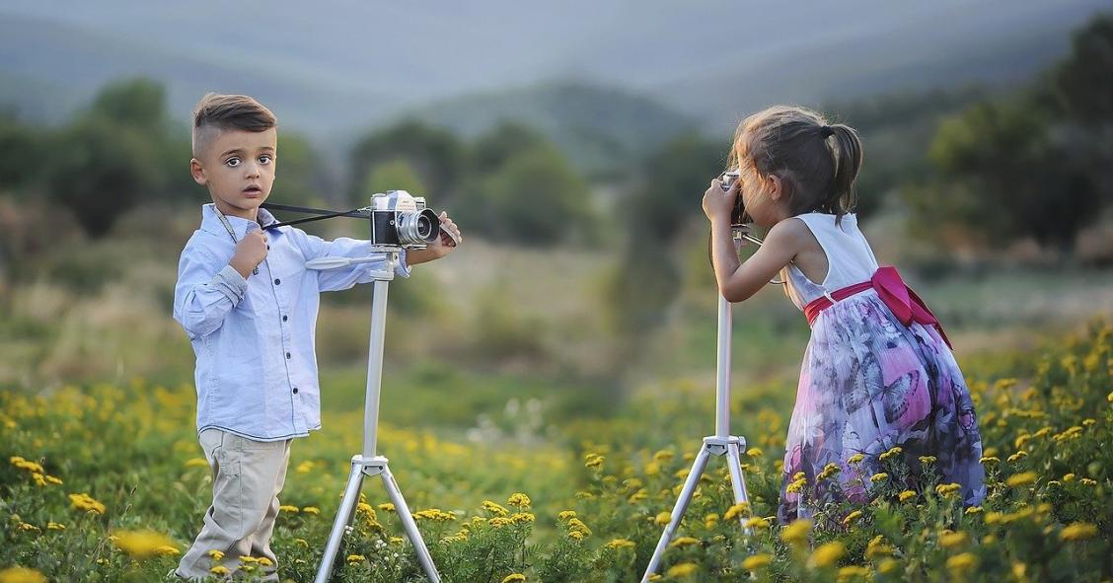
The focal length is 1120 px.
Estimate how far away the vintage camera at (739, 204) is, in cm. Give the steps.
Endpoints: (727, 170), (742, 227)
True size ≈ 18.4 cm
Apparent size = √((742 - 727)² + (227 - 170)²) = 59 px
Depth = focal length · true size / apparent size = 1120 · 18.4 / 59 = 349.3 cm
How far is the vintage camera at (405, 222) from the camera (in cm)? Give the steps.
Endpoints: (370, 219), (440, 219)
True size ≈ 19.8 cm
Apparent size = 440 - 370 = 70 px
Depth = focal length · true size / apparent size = 1120 · 19.8 / 70 = 316.8 cm
